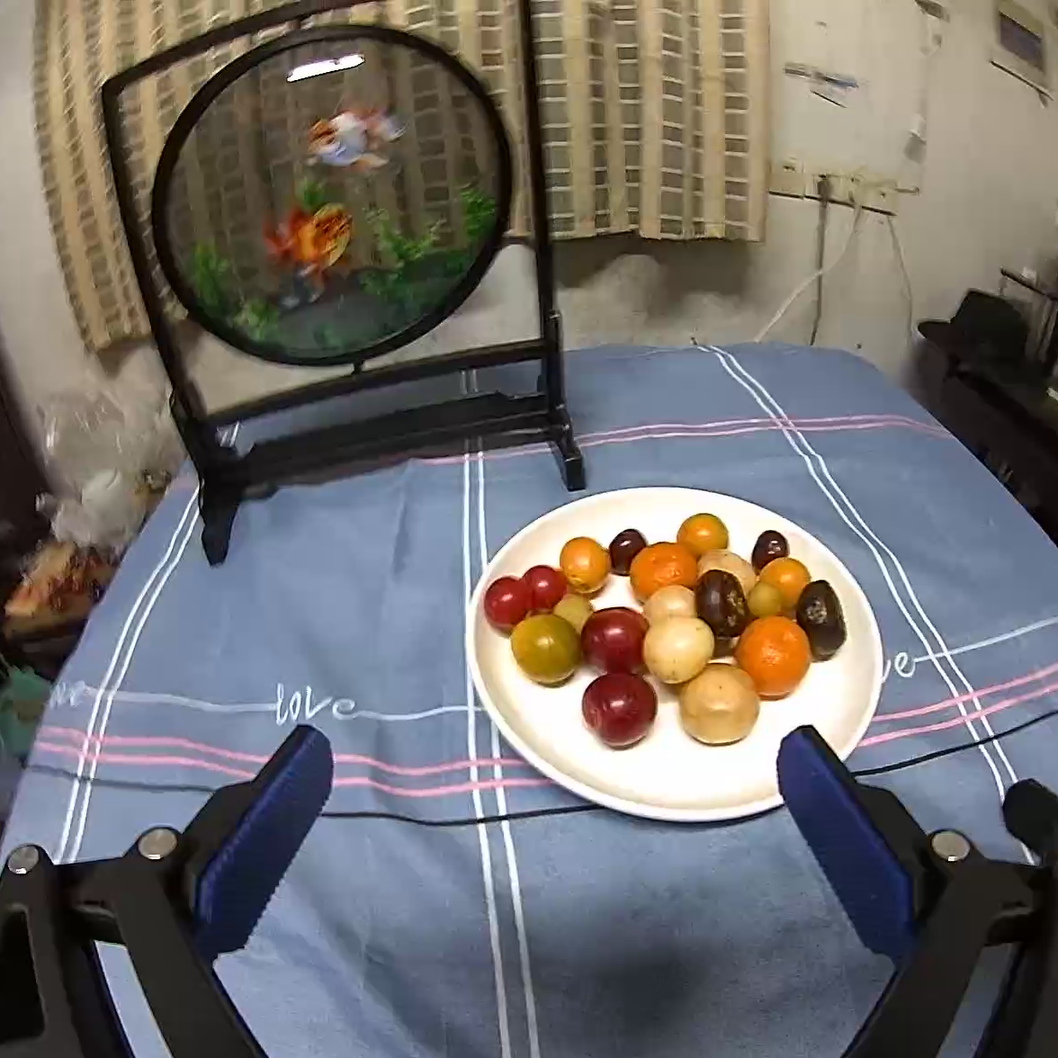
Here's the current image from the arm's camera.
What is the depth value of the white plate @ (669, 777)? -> Roughly 275 millimeters.
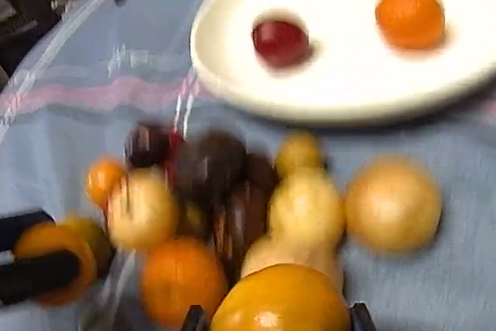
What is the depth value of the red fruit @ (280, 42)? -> Roughly 252 millimeters.
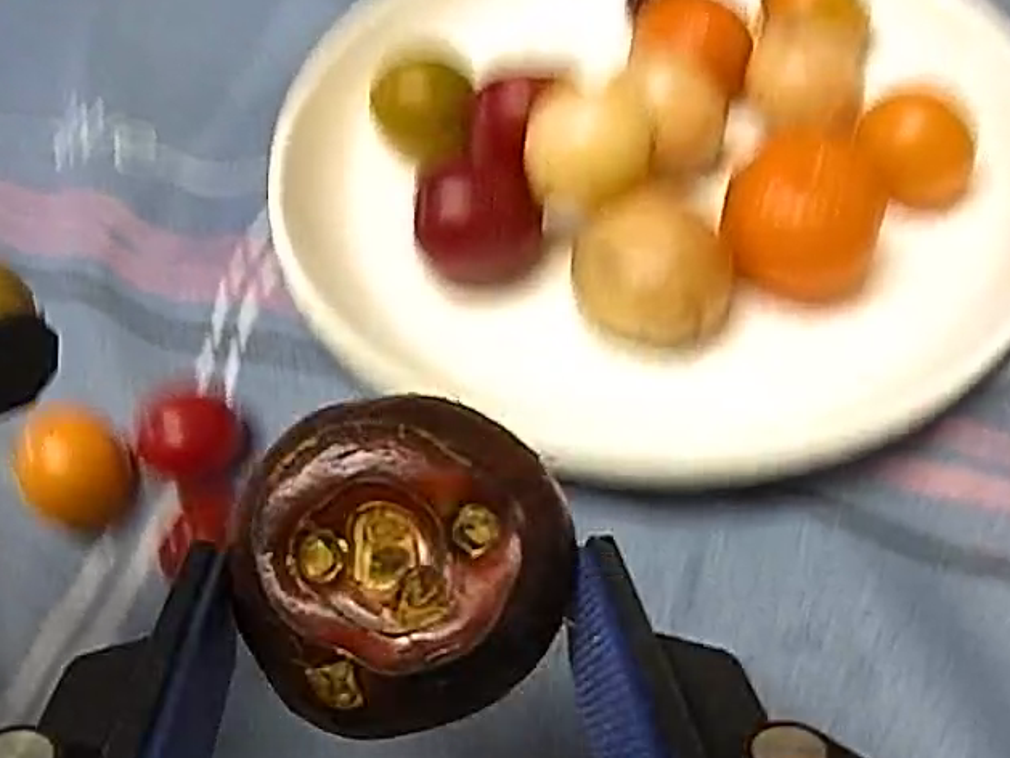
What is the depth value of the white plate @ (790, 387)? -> Roughly 253 millimeters.
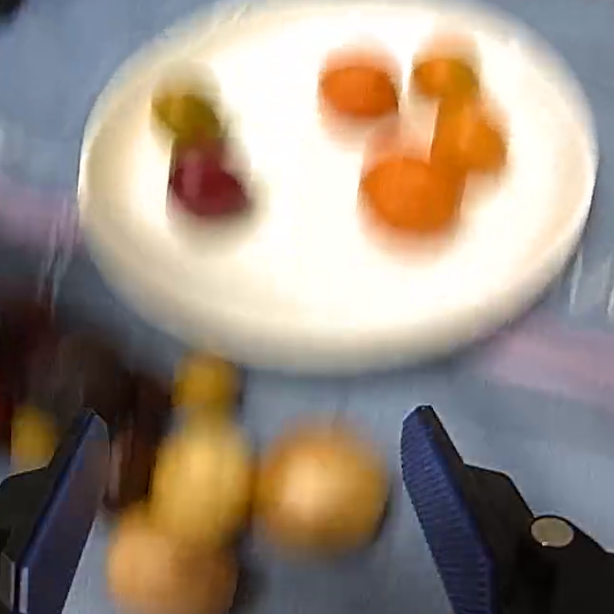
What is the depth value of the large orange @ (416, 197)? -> Roughly 233 millimeters.
